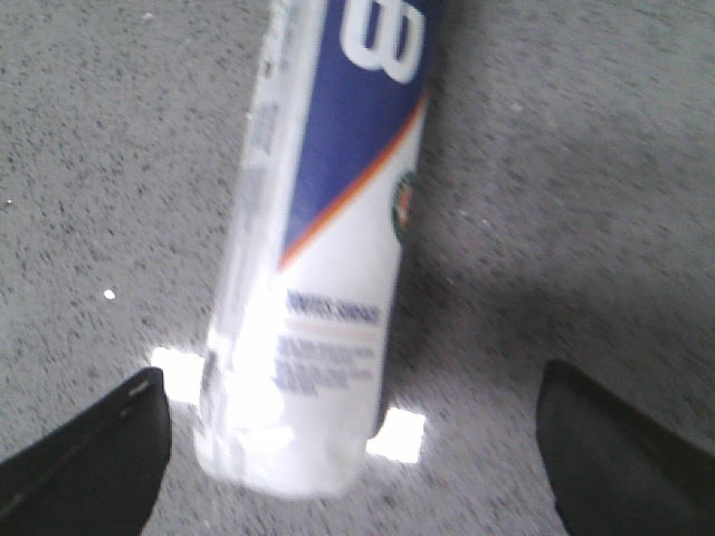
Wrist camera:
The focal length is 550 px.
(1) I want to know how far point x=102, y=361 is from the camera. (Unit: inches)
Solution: Approximately 11.3 in.
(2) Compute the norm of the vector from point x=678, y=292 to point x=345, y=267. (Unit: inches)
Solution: About 6.1 in apart.
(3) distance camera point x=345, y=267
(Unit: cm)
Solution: It's about 20.6 cm away.
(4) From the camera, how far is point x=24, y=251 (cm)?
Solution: Roughly 30.2 cm from the viewpoint.
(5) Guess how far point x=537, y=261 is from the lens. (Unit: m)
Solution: It's roughly 0.259 m from the lens.
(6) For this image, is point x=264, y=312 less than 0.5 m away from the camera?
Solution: yep
